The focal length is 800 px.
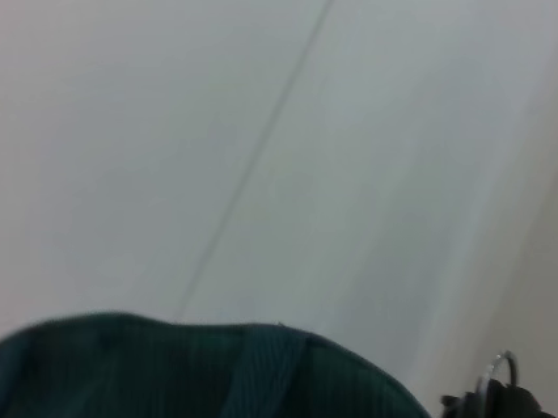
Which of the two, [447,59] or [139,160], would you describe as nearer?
[139,160]

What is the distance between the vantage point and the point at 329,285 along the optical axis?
96.6 cm

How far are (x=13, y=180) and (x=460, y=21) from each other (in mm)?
670

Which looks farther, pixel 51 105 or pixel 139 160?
pixel 139 160

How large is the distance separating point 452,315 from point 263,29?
0.857 meters

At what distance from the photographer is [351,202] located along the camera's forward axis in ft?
3.081

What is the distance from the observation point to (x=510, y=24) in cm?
115.1

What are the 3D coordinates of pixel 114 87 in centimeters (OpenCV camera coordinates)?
(-11.7, -8.7, 56.9)

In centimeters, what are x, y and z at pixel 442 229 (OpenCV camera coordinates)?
(24.9, 3.2, 121.6)

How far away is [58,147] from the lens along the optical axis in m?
0.546

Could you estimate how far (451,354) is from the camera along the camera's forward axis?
1479 mm

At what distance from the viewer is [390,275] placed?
1.116m

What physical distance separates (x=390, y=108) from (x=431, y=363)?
0.620 m

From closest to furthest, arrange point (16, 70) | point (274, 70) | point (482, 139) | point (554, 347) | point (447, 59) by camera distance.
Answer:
point (16, 70) → point (274, 70) → point (447, 59) → point (482, 139) → point (554, 347)

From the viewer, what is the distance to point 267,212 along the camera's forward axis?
794 mm

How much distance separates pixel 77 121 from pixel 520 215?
3.827 feet

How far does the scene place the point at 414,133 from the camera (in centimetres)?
101.5

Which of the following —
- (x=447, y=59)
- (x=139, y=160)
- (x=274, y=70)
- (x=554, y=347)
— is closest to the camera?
(x=139, y=160)

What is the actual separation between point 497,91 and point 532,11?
132mm

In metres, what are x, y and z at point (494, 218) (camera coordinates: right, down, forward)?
(0.382, 0.016, 1.416)

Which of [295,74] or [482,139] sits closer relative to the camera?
[295,74]

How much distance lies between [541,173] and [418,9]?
75.9 centimetres

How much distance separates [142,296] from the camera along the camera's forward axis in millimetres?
676
